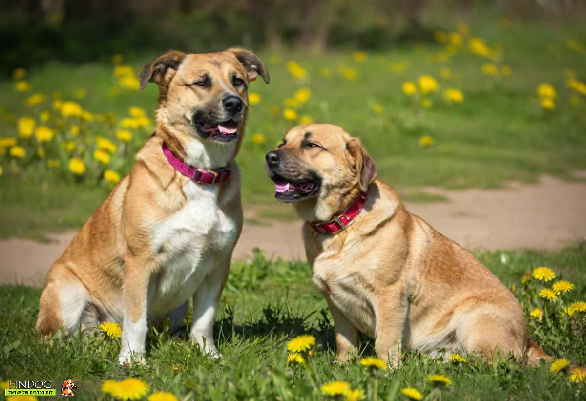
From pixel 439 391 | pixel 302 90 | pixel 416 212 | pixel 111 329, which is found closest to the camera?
pixel 439 391

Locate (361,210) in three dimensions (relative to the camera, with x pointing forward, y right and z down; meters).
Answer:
(4.64, 0.43, 0.06)

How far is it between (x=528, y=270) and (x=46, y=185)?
18.9 feet

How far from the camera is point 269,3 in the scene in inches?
656

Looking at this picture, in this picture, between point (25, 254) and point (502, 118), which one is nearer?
point (25, 254)

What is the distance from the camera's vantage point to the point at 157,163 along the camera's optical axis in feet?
15.2

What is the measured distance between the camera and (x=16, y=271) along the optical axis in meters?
6.68

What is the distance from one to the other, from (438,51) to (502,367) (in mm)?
14889

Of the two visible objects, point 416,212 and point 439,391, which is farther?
point 416,212

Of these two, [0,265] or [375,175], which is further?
[0,265]

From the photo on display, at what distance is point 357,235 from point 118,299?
5.35ft

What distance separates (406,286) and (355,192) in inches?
26.3

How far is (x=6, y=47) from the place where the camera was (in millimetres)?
15594

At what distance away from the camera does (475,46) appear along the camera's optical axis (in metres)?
16.1

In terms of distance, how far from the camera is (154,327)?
485cm

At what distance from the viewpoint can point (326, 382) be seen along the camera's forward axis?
3.92m

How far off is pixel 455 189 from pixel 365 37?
10.4 metres

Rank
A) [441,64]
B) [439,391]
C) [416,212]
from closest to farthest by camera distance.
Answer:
[439,391], [416,212], [441,64]

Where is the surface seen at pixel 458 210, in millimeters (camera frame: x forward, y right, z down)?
(8664, 1955, 116)

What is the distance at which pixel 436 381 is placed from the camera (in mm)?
3447

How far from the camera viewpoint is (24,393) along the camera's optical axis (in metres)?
3.76

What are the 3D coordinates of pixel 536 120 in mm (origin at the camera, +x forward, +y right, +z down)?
(12961, 4307, -1408)

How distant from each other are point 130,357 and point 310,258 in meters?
1.27
